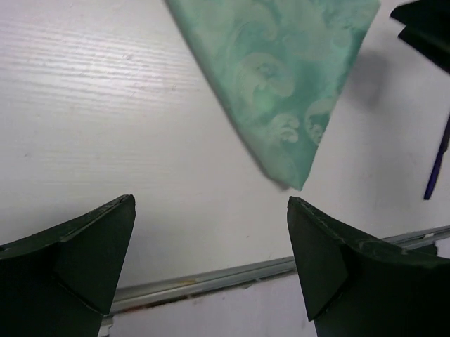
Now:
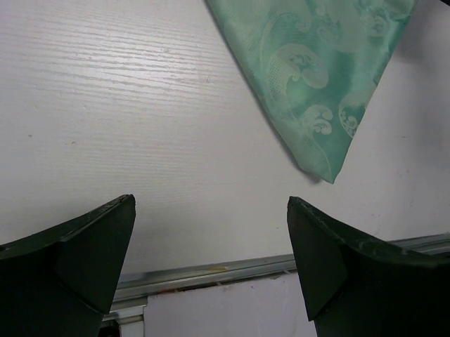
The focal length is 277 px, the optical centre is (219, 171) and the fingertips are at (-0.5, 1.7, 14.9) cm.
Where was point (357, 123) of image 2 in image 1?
[322, 131]
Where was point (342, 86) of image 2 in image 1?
[308, 95]
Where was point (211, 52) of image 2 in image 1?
[177, 60]
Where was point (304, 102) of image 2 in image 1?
[270, 110]
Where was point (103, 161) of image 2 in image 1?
[61, 174]
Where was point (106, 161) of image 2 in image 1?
[64, 173]
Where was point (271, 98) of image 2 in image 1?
[238, 107]
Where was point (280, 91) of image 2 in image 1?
[247, 100]
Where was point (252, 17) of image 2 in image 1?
[217, 26]
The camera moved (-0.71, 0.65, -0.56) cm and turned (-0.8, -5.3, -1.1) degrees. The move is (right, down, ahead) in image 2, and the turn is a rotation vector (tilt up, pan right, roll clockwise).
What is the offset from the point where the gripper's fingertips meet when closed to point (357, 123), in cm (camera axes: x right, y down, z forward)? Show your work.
In image 1: (322, 131)
Lens distortion: small
Without the rotation = (322, 131) rotated by (0.8, 5.3, 1.1) degrees = (353, 128)
Shift in y = 128 − 123 = 5 px, too small to triangulate
Depth by eye ≈ 32.5 cm
Right of the camera = (x − centre x) × depth / focal length = (357 − 219) × 32.5 / 277 = 16.2 cm
Down from the camera = (y − centre y) × depth / focal length = (123 − 171) × 32.5 / 277 = -5.6 cm
From the fingertips = (right, down, depth) − fingertips = (16.2, -5.6, 32.5) − (-0.5, 1.7, 14.9) = (16.7, -7.3, 17.6) cm
Between the fingers? no
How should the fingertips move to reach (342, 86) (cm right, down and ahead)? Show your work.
In image 1: (308, 95)
Lens distortion: small
Without the rotation = (308, 95) rotated by (0.8, 5.3, 1.1) degrees = (339, 90)
Shift in y = 90 − 86 = 4 px, too small to triangulate
Depth by eye ≈ 31.8 cm
Right of the camera ≈ 14.3 cm
Down from the camera ≈ -9.8 cm
From the fingertips = (right, down, depth) − fingertips = (14.3, -9.8, 31.8) − (-0.5, 1.7, 14.9) = (14.8, -11.5, 16.9) cm
Between the fingers? no
